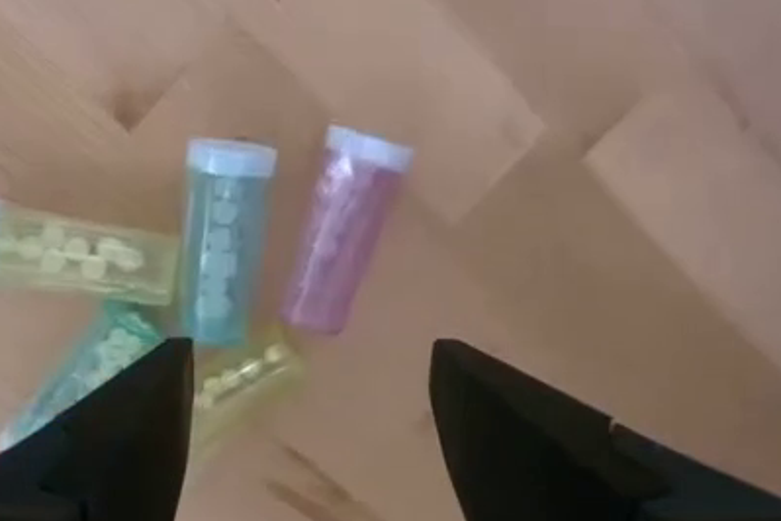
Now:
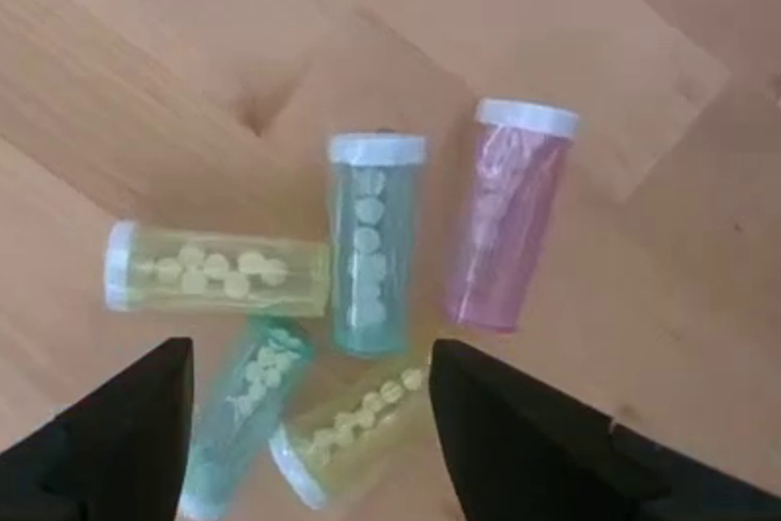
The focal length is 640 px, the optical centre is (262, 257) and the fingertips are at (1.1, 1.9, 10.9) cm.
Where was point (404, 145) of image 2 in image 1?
[254, 158]
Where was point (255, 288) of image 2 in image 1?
[110, 274]
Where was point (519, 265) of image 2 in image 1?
[349, 277]
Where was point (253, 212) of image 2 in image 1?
[115, 201]
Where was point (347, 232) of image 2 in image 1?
[198, 231]
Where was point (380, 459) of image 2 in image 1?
[218, 437]
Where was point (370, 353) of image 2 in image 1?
[214, 342]
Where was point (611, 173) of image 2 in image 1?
[441, 199]
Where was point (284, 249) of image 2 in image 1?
[139, 241]
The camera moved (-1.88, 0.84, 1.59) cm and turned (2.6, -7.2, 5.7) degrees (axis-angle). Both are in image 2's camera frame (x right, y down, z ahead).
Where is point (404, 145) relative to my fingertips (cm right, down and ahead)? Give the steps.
Same point in image 1: (254, 158)
Lens distortion: small
Without the rotation = (254, 158) rotated by (-2.6, 7.2, -5.7) degrees = (326, 184)
Disparity in x = 326 - 404 = -78 px
Pixels from centre = 326 - 262 = 64 px
Depth = (focal length × move right - pixels from centre × move ahead) / disparity = (640 × (-1.88) - 64 × 1.59) / (-78) = (-1203.2 - 101.76) / (-78) = -1304.96 / (-78) = 16.7 cm
Right of the camera = (x - centre x) × depth / focal length = (404 - 262) × 16.7 / 640 = 3.7 cm
Down from the camera = (y - centre y) × depth / focal length = (145 - 257) × 16.7 / 640 = -2.9 cm
From the fingertips = (right, down, depth) - fingertips = (3.7, -2.9, 16.7) - (1.1, 1.9, 10.9) = (2.6, -4.8, 5.8) cm
Would the fingertips close on that exact spot? no
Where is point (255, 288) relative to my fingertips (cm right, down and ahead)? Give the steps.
Same point in image 1: (110, 274)
Lens distortion: small
Without the rotation = (110, 274) rotated by (-2.6, 7.2, -5.7) degrees = (196, 313)
Disparity in x = 196 - 255 = -59 px
Pixels from centre = 196 - 262 = -66 px
Depth = (focal length × move right - pixels from centre × move ahead) / disparity = (640 × (-1.88) - (-66) × 1.59) / (-59) = (-1203.2 - (-104.94)) / (-59) = -1098.26 / (-59) = 18.6 cm
Right of the camera = (x - centre x) × depth / focal length = (255 - 262) × 18.6 / 640 = -0.2 cm
Down from the camera = (y - centre y) × depth / focal length = (288 - 257) × 18.6 / 640 = 0.9 cm
From the fingertips = (right, down, depth) - fingertips = (-0.2, 0.9, 18.6) - (1.1, 1.9, 10.9) = (-1.3, -1.0, 7.7) cm
Would the fingertips close on that exact spot? no
